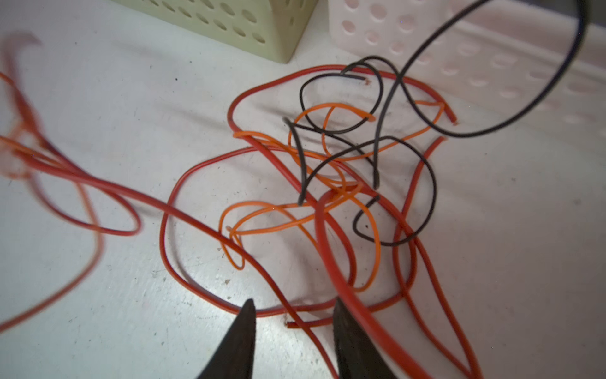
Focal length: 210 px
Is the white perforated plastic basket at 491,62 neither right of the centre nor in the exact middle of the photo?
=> No
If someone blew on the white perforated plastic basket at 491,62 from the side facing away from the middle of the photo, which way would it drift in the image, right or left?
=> Left
